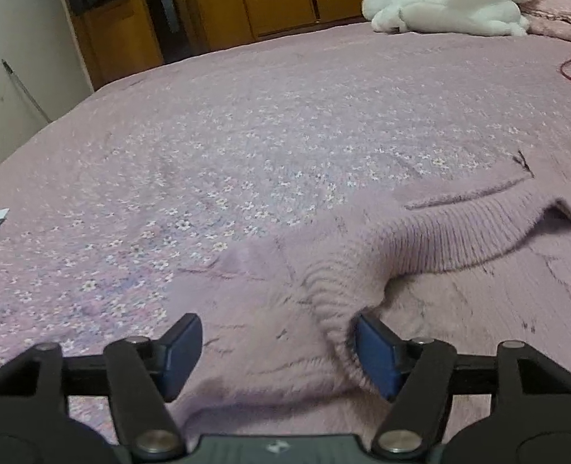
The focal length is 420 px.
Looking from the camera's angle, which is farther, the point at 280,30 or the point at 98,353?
the point at 280,30

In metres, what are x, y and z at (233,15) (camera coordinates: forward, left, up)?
(2.522, 0.350, 1.465)

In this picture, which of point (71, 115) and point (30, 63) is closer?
point (71, 115)

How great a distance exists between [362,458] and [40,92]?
9.930 feet

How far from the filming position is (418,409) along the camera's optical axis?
0.07 metres

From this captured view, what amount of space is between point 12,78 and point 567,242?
2822mm

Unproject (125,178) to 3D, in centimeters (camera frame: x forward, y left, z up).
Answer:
(48.5, 19.9, 6.6)

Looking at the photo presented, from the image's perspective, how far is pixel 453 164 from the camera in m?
0.36

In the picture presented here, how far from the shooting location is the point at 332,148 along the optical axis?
1.448 feet

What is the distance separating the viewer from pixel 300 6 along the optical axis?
2.40 metres

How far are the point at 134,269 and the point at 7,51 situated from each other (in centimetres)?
263.5

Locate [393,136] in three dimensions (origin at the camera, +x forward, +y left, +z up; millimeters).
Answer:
(437, -119, 105)

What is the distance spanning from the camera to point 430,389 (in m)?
0.08

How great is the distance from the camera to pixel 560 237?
0.23 meters

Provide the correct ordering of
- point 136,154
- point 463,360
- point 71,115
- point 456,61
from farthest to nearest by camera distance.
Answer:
point 71,115 → point 456,61 → point 136,154 → point 463,360

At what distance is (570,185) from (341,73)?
1.690ft

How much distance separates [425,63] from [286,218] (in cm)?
52.0

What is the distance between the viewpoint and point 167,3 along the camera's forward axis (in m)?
2.73

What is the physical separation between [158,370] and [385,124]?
0.43 meters

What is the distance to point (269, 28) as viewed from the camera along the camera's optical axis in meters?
2.50

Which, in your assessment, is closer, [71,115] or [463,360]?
[463,360]

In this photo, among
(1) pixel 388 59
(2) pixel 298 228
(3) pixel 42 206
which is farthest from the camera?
(1) pixel 388 59

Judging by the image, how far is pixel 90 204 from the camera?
0.45 meters
